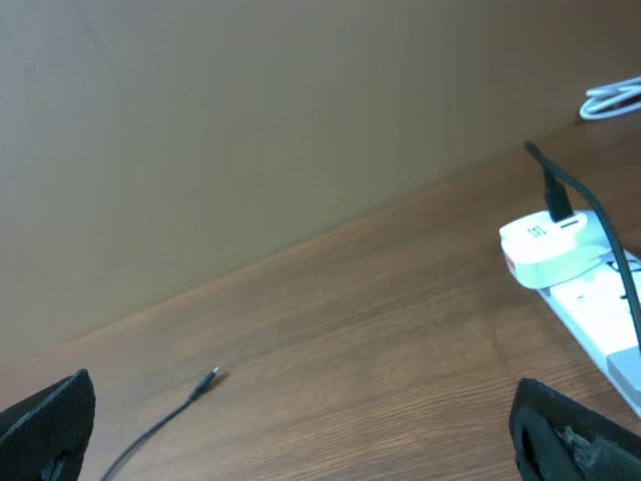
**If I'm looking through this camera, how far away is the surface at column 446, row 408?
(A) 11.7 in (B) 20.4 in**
(A)

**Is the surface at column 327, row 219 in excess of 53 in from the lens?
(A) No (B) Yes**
(A)

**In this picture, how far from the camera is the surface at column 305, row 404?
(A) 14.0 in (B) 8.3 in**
(A)

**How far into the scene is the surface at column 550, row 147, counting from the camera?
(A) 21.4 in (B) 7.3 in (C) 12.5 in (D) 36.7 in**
(A)

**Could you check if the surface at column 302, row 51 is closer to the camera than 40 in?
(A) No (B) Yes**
(B)

